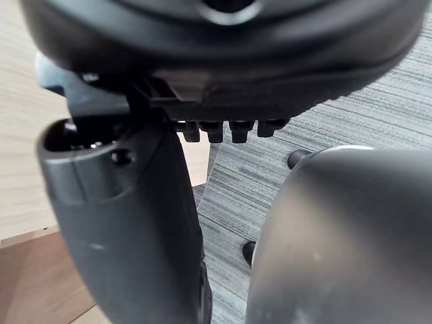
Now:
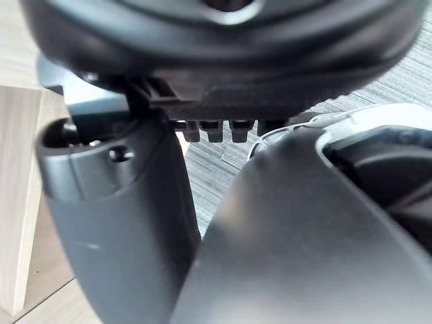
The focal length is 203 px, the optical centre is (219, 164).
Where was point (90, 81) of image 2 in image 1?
moved
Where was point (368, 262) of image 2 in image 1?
out of view
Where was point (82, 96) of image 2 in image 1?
moved
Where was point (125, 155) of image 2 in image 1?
moved
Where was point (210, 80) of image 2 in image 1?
on the gripper
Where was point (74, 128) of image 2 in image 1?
on the gripper
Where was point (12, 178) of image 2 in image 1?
out of view
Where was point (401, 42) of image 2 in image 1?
on the gripper
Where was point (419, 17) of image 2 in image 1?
on the gripper
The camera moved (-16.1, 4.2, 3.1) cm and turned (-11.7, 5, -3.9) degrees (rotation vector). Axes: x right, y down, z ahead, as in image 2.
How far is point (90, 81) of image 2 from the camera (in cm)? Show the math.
Match in image 1: it moved, so can't triangulate
Depth by eye ≈ 5.2 cm
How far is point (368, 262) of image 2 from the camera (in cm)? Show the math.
Match in image 1: out of view, so can't triangulate
Depth by eye ≈ 4.8 cm
